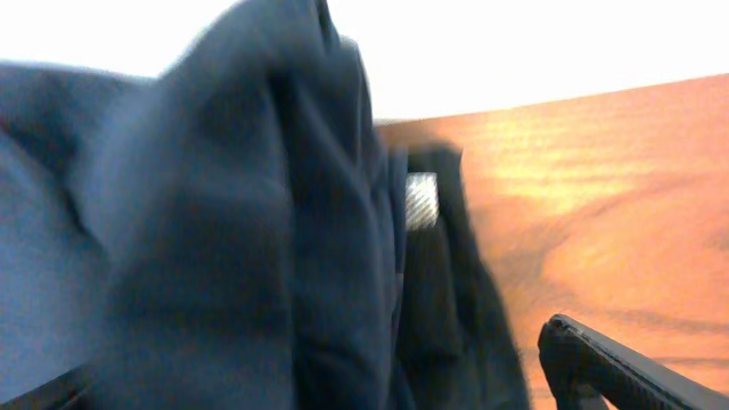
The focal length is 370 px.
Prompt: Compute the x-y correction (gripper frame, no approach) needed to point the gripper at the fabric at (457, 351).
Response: right: 3.6 centimeters, down: 4.2 centimeters

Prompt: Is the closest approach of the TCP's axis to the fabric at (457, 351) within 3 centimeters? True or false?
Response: false

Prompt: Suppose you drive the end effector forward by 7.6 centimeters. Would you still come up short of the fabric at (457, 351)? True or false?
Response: false

